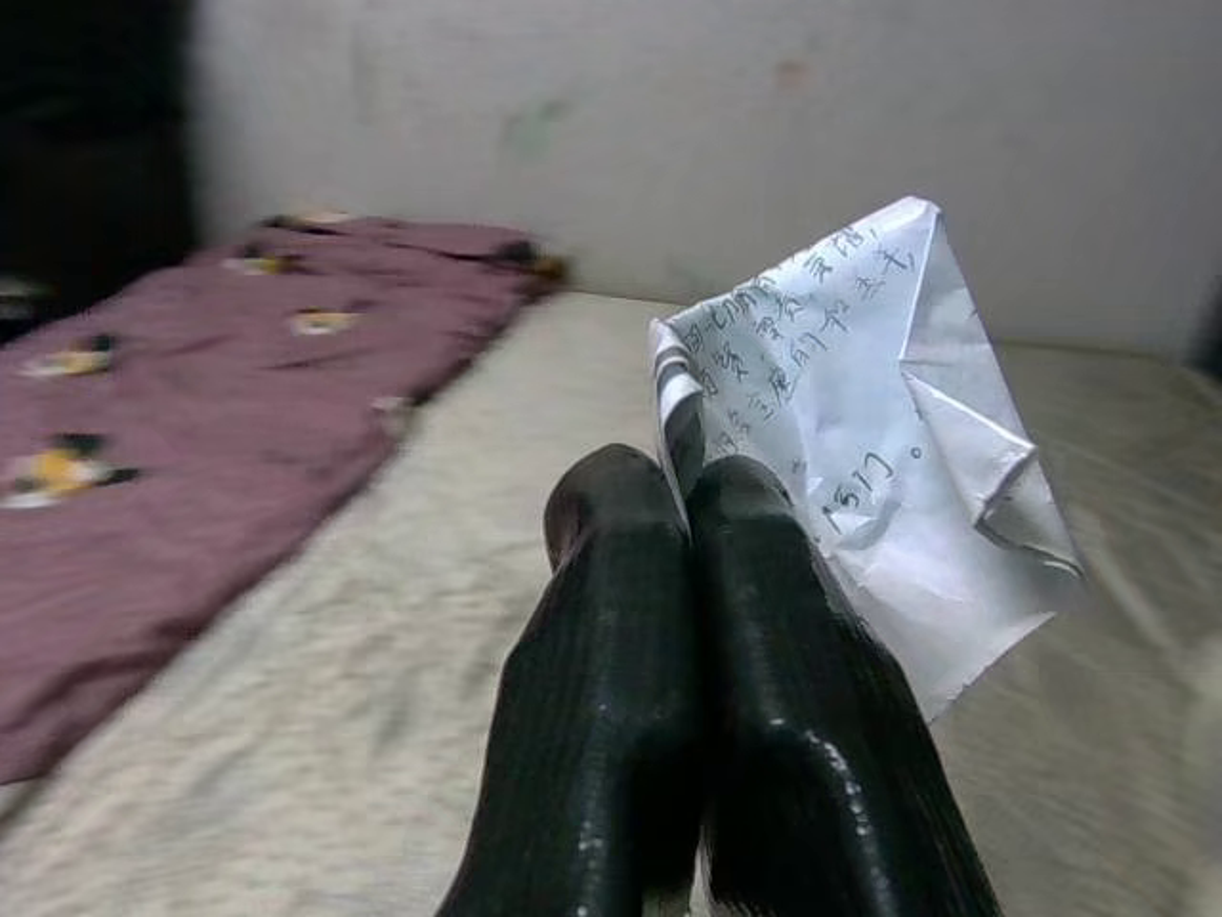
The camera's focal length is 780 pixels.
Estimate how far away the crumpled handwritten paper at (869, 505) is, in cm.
12.1
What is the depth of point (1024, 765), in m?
0.56
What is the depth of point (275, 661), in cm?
60.9
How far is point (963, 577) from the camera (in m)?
0.11
